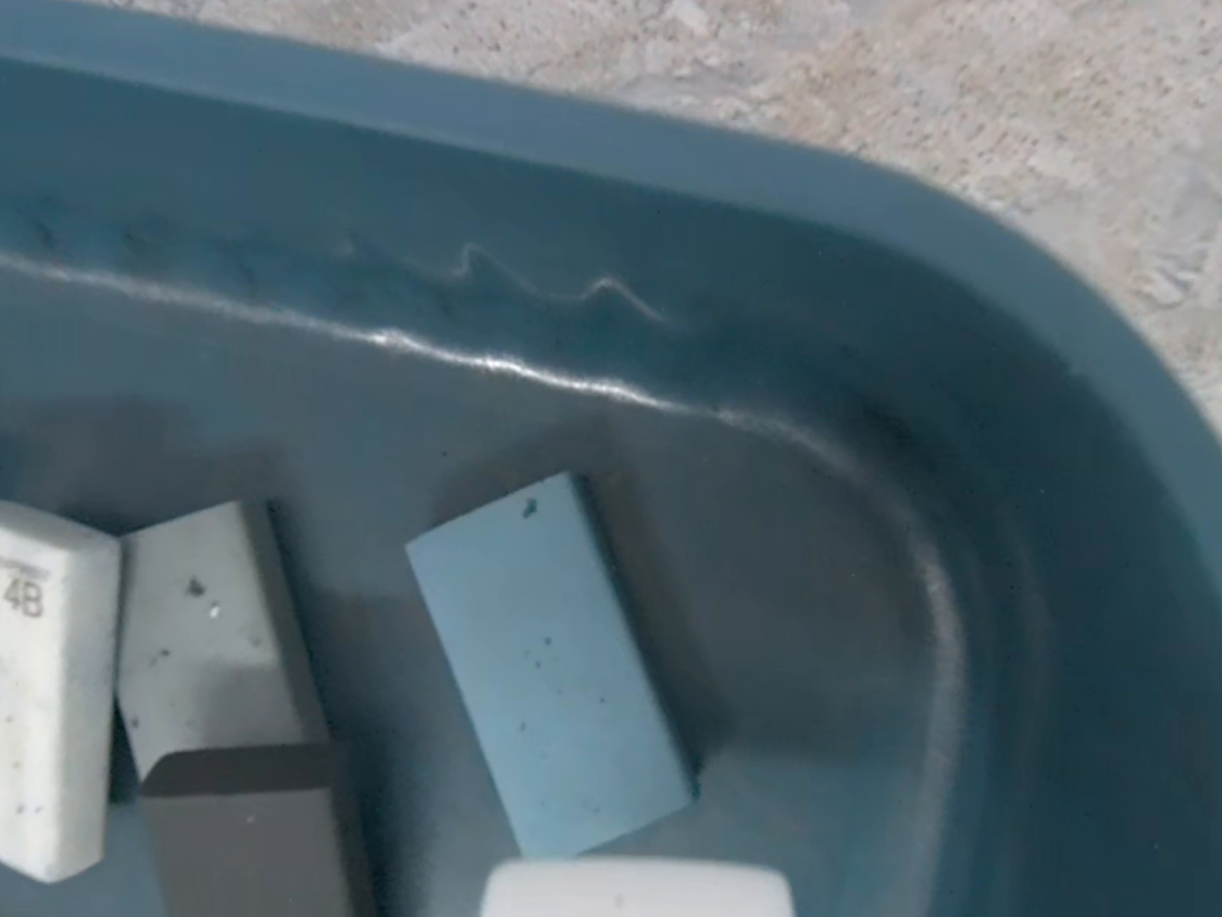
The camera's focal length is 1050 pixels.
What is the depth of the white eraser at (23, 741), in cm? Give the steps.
True size: about 4.6 cm
Opposite edges: (19, 870), (33, 509)
Size in the image = sqrt((33 - 19)^2 + (870 - 509)^2) = 361 px
Depth = focal length * true size / size in the image = 1050 * 4.6 / 361 = 13.4 cm
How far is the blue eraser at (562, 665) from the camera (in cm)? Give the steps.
True size: about 2.4 cm
Opposite edges: (465, 703), (633, 639)
Size in the image = sqrt((633 - 465)^2 + (703 - 639)^2) = 180 px
Depth = focal length * true size / size in the image = 1050 * 2.4 / 180 = 14.0 cm
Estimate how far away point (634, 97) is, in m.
0.147
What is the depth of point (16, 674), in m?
0.138
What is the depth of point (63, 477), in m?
0.154
